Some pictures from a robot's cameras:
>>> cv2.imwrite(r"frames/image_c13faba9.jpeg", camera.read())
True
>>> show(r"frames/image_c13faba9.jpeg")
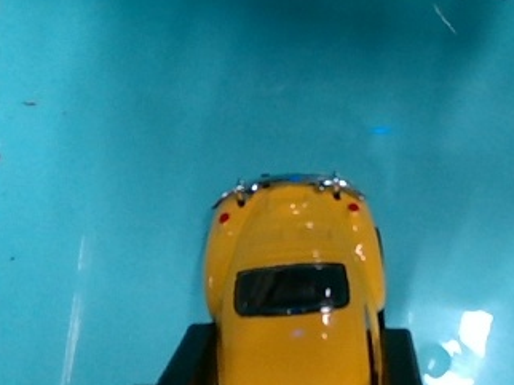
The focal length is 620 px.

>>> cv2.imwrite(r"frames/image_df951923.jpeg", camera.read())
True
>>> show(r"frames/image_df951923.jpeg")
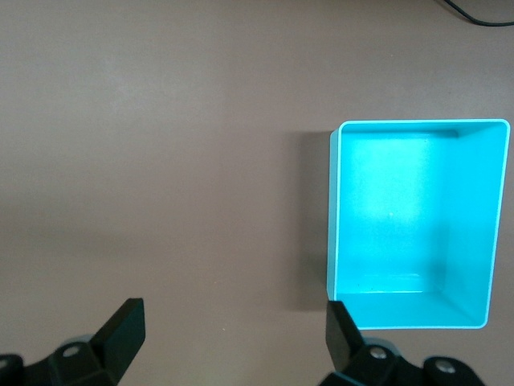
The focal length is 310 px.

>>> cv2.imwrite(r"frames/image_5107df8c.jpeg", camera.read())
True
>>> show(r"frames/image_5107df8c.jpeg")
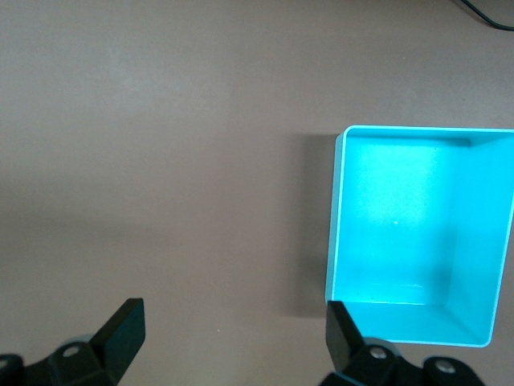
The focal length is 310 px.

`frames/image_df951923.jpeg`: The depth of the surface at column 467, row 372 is 3.7 inches.
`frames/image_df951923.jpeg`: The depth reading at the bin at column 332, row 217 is 19.8 inches.
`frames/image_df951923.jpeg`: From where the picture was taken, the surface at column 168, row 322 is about 23.5 inches away.
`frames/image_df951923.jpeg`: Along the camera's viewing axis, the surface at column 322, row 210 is 22.0 inches out.
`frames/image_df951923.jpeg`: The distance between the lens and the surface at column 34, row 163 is 21.8 inches.
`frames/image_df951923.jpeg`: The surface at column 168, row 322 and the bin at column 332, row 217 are 14.7 inches apart.
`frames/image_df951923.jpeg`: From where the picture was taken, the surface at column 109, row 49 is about 20.5 inches away.
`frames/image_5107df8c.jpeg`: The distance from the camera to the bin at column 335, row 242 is 18.3 inches.
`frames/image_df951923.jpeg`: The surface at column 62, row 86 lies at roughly 20.9 inches from the camera.
